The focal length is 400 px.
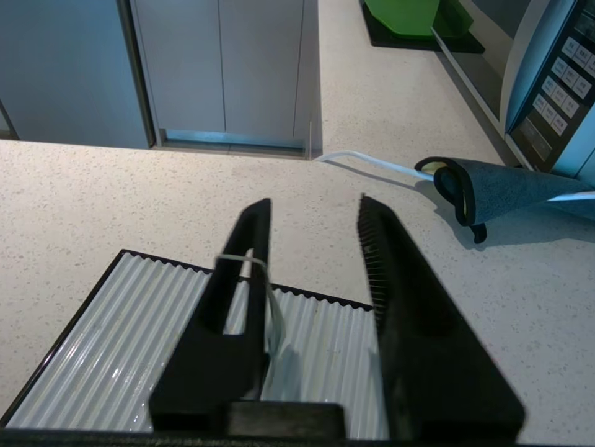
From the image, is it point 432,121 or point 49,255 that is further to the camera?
point 432,121

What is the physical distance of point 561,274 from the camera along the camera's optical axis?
0.382m

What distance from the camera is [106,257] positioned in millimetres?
359

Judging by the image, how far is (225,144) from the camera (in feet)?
5.489

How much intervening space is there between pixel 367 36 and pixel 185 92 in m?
0.927

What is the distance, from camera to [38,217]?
388 mm

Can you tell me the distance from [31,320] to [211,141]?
1.417 m

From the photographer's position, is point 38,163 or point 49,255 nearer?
point 49,255

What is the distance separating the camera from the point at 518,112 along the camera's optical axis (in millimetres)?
464

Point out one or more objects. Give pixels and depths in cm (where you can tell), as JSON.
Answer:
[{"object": "thin pale string", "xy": [275, 328]}, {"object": "grey towel", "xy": [506, 192], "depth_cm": 37.8}, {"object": "white cable", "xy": [376, 162]}]

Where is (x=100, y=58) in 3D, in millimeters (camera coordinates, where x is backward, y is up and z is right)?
(-1361, 572, -687)

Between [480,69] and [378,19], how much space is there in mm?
292

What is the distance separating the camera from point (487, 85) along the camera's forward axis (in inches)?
21.53

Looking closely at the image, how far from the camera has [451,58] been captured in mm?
644

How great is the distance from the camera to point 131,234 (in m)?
0.381

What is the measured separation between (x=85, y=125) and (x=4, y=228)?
1360 mm

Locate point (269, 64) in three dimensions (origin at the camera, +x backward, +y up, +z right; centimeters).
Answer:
(-140.0, 55.5, -10.0)

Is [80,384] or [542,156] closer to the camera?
[80,384]
